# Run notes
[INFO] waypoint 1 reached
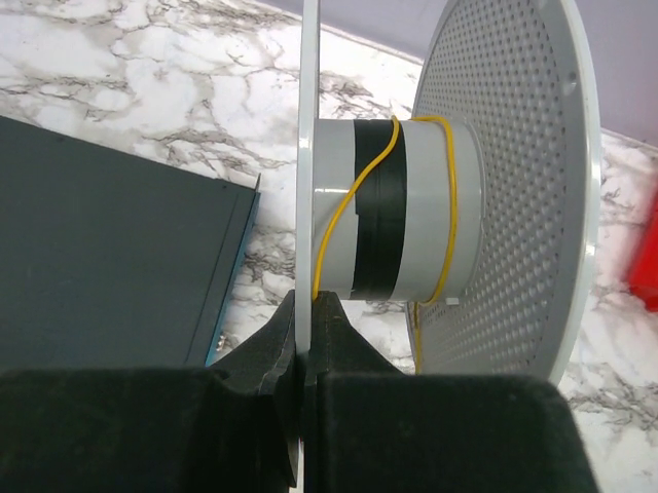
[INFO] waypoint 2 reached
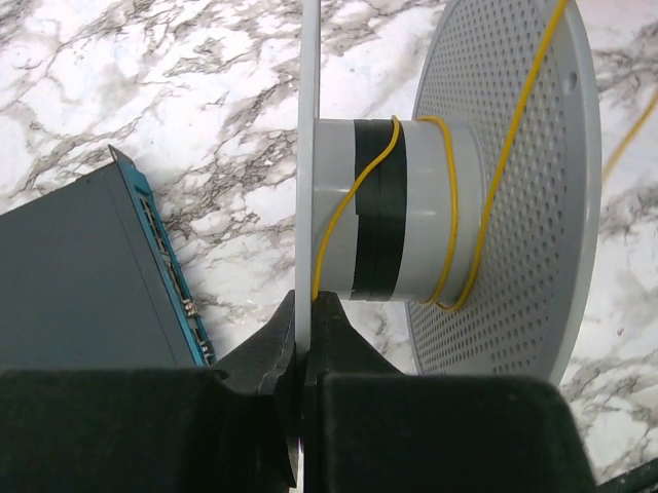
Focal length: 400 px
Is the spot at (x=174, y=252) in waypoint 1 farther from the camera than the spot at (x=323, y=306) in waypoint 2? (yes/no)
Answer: yes
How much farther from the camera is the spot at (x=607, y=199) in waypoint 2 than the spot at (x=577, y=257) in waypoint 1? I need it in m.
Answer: 0.293 meters
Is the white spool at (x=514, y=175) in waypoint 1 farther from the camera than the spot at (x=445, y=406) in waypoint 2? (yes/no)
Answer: yes
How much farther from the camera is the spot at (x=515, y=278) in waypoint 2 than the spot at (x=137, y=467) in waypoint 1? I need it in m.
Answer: 0.091 meters
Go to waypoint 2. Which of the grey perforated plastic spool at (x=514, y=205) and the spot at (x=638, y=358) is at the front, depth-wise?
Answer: the grey perforated plastic spool at (x=514, y=205)
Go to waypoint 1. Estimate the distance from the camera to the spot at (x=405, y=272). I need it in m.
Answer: about 0.153 meters
